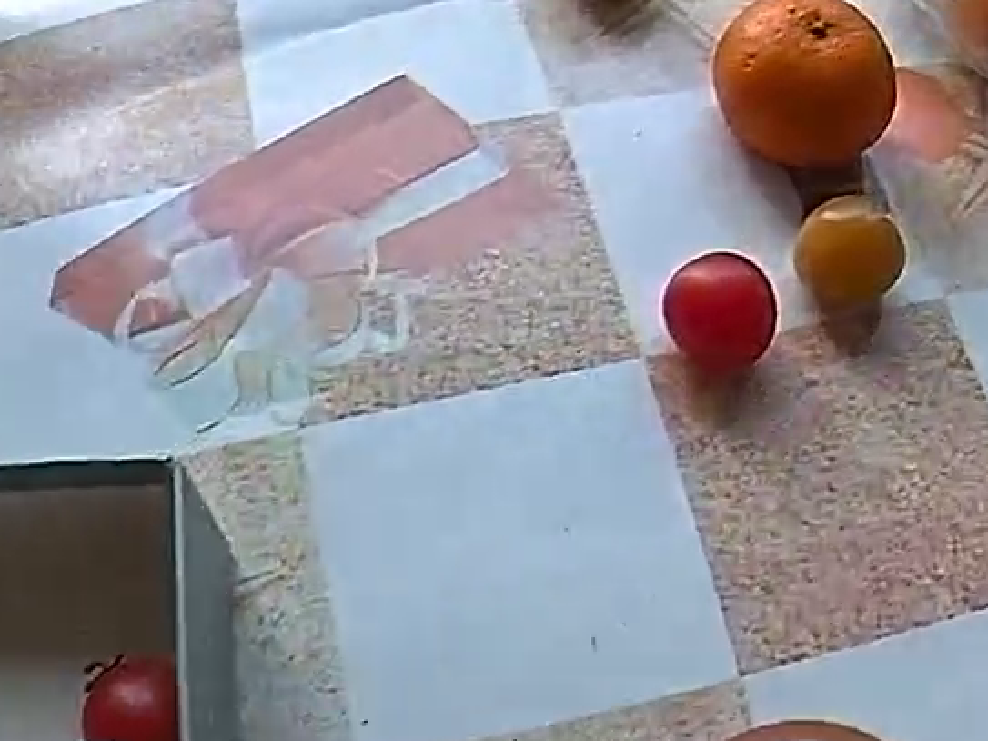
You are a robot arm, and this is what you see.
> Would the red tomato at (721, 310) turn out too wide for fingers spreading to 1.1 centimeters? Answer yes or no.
yes
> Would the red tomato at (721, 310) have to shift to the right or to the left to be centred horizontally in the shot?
left
